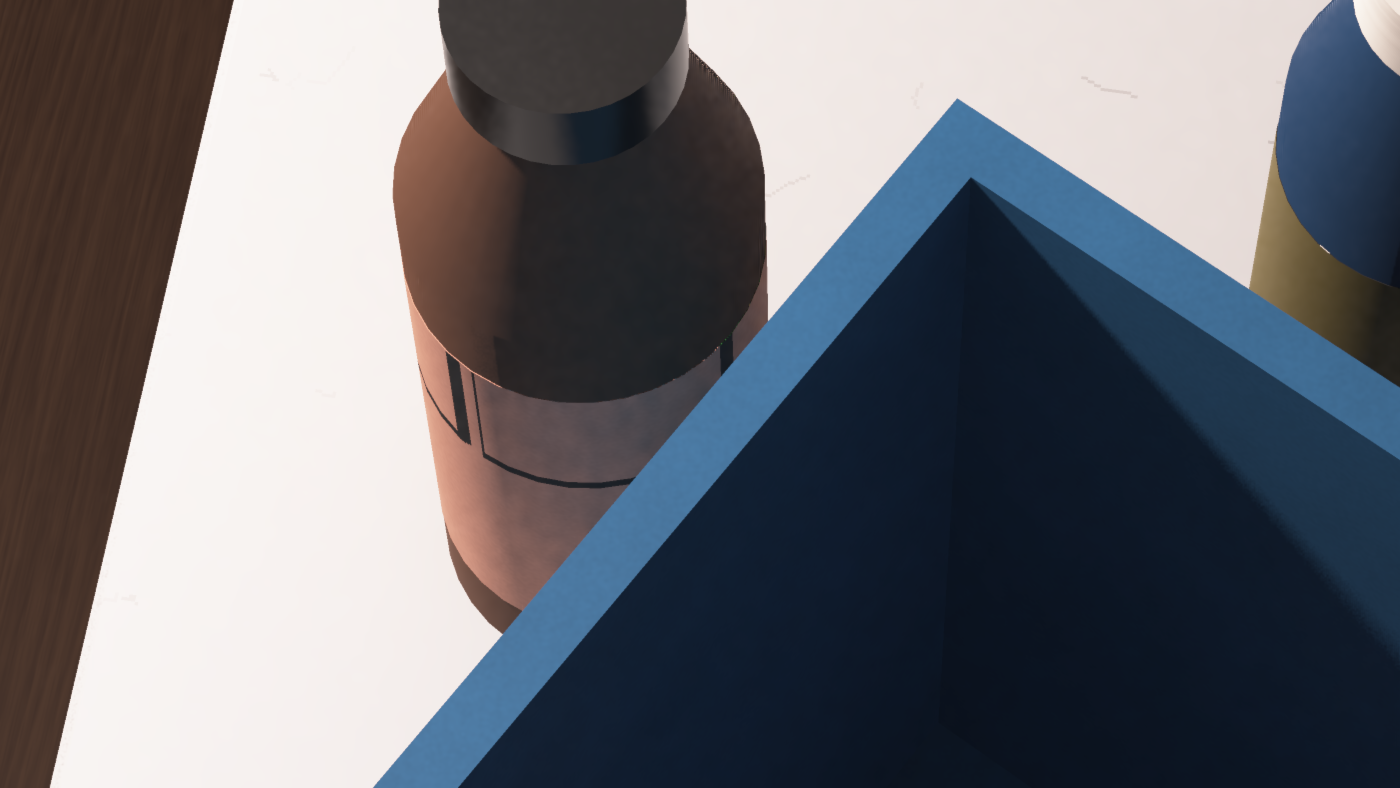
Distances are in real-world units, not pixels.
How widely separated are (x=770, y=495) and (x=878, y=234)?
34 mm

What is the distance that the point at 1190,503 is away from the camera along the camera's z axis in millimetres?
604

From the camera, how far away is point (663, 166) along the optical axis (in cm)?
62.1

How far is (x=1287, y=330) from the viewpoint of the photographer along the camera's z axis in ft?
1.850

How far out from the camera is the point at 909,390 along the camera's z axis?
1.983 ft

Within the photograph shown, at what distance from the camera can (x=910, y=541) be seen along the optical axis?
2.126 ft

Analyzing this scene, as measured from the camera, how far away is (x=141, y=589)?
739 millimetres

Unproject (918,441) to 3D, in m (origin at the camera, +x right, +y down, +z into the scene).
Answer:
(0.027, 0.006, 0.622)

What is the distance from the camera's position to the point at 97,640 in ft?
2.413

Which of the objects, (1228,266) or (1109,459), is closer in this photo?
(1109,459)

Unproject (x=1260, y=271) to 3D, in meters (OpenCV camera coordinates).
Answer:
(0.078, -0.017, 0.701)

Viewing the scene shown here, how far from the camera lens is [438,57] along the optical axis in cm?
77.6

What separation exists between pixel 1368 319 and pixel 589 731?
15.4 cm

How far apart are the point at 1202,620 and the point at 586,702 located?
0.327 feet

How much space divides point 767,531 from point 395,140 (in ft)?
0.651

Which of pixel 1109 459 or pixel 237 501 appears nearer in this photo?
pixel 1109 459

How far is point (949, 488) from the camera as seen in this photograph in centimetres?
64.9

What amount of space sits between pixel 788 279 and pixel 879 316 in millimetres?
184

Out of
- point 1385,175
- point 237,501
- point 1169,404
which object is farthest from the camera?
point 237,501

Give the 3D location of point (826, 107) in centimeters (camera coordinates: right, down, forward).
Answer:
(1.9, -4.4, 77.1)

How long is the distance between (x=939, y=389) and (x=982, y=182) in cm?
4.9

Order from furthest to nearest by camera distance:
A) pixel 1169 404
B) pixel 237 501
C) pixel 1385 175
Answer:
1. pixel 237 501
2. pixel 1385 175
3. pixel 1169 404
